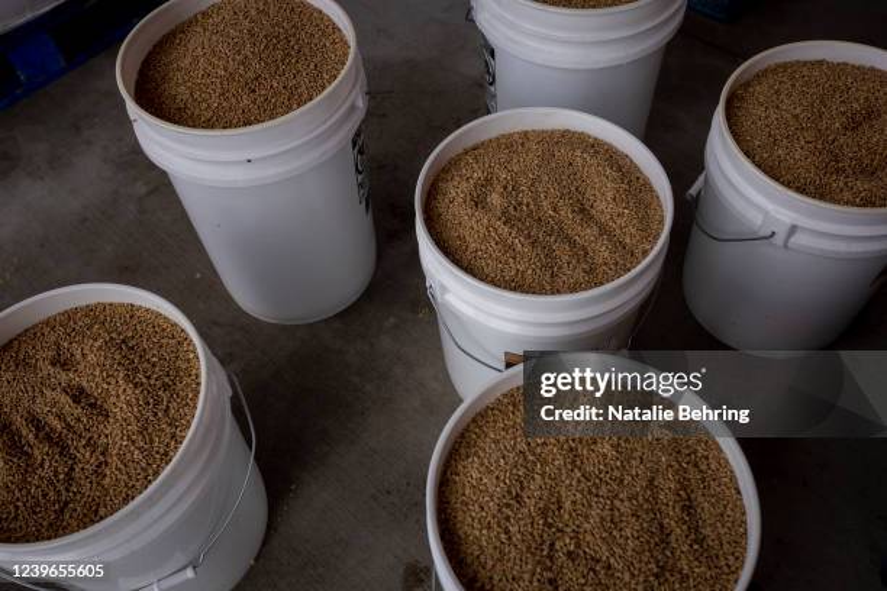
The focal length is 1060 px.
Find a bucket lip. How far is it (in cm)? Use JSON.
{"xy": [568, 296], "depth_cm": 115.6}
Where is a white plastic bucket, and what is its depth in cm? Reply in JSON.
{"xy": [529, 315], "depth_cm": 118.0}
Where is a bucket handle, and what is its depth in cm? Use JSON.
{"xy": [463, 348], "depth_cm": 133.5}
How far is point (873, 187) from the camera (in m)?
1.295
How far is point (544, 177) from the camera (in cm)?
130.2
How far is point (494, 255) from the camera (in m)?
1.233
